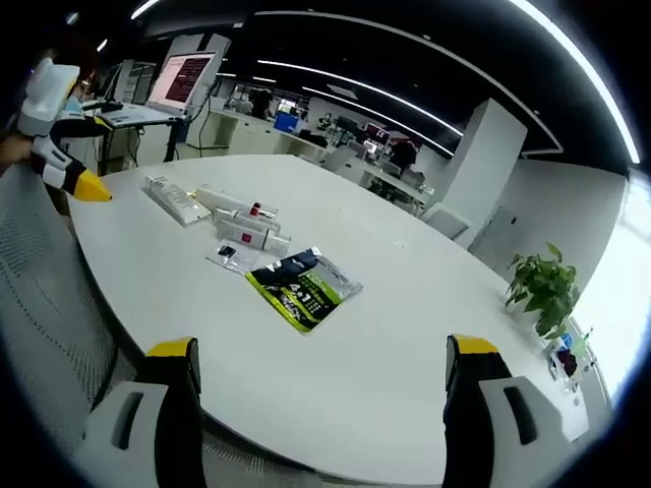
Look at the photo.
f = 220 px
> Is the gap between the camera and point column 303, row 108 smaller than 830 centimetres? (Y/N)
Y
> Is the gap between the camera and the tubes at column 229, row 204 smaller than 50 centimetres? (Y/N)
Y
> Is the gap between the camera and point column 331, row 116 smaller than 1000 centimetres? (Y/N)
Y
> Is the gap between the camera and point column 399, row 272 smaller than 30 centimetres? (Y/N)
N
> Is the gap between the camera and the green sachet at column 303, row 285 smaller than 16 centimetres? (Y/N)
N
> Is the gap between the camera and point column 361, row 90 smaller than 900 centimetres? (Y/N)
Y
